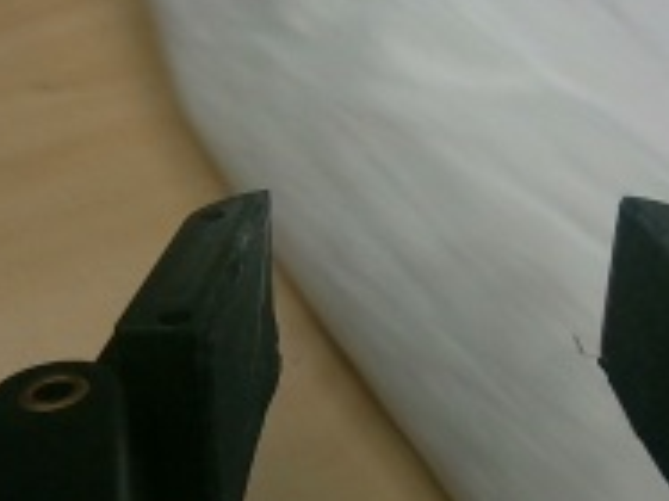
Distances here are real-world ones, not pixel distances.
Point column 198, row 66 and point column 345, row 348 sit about 10 cm from each other.
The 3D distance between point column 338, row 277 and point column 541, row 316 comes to 5 cm.
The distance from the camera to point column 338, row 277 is 20 cm.
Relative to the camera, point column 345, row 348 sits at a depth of 19 cm.
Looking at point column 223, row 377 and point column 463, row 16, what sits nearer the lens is point column 223, row 377.
